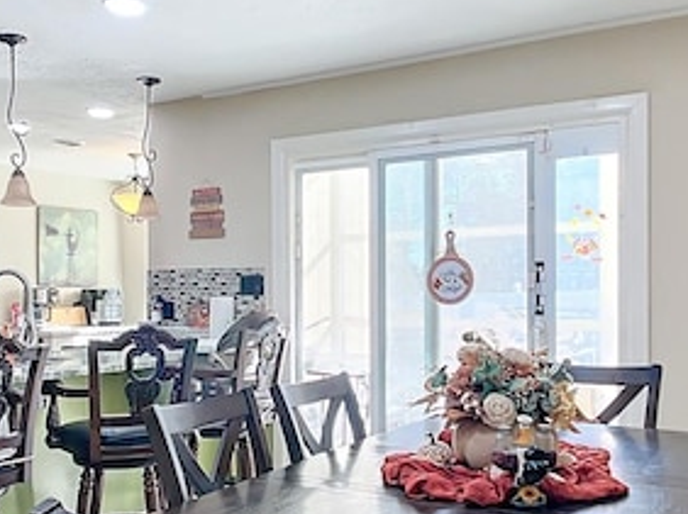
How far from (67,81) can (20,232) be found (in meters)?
3.84

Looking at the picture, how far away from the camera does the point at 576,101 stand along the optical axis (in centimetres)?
398

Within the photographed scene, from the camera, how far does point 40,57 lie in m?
4.27

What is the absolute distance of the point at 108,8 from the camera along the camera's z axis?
352 centimetres

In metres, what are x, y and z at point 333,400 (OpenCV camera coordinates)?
(-0.04, 0.45, 2.65)

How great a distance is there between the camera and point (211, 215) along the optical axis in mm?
5134

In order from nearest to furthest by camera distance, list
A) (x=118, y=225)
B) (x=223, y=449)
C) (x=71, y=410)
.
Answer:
(x=223, y=449) < (x=71, y=410) < (x=118, y=225)

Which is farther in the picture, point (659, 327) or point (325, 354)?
point (325, 354)

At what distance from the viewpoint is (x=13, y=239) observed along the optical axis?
8.12 m

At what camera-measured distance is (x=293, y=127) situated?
191 inches

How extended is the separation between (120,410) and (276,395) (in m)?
1.71

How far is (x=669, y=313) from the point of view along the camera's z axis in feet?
12.3

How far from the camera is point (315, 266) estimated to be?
15.9 feet

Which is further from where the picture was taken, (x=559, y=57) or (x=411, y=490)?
(x=559, y=57)

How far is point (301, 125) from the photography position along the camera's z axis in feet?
15.8

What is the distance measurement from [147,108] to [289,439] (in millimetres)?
3567

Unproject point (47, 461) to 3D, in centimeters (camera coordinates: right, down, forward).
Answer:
(-129, 89, 358)

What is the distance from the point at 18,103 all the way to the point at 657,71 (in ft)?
12.4

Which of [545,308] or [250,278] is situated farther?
[250,278]

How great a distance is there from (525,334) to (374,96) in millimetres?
1488

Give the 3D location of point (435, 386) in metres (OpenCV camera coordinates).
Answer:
(0.21, 0.31, 2.05)

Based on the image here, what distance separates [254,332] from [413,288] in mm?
1124

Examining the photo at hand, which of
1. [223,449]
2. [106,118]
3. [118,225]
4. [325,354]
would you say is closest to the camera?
[223,449]
